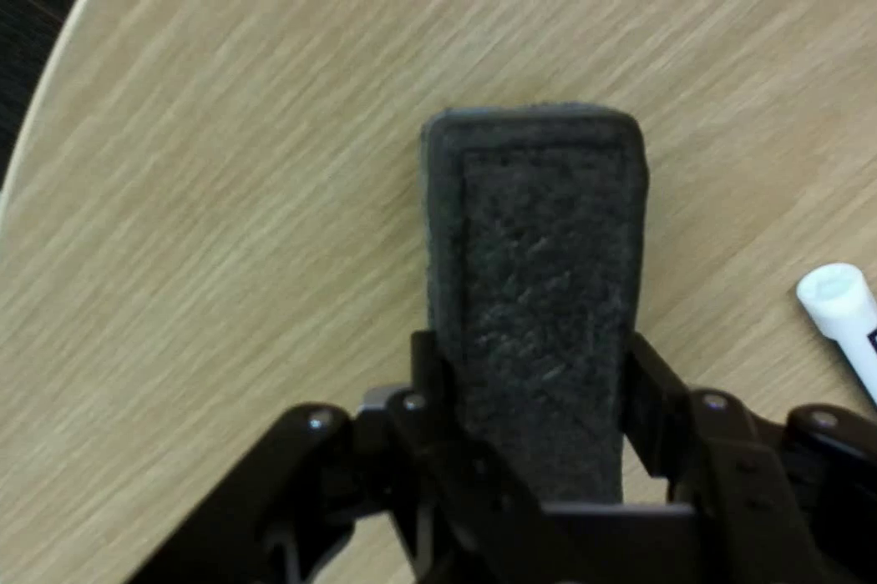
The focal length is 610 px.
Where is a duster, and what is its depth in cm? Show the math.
Position in the image: (541, 243)
Edges: (428, 304), (637, 304)
Apparent span = 637 - 428 = 209 px
True span: about 5.0 cm
Distance = focal length * true span / apparent span = 610 * 5.0 / 209 = 14.6 cm
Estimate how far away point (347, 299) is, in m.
0.19
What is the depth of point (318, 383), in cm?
20.4
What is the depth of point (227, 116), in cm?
16.5
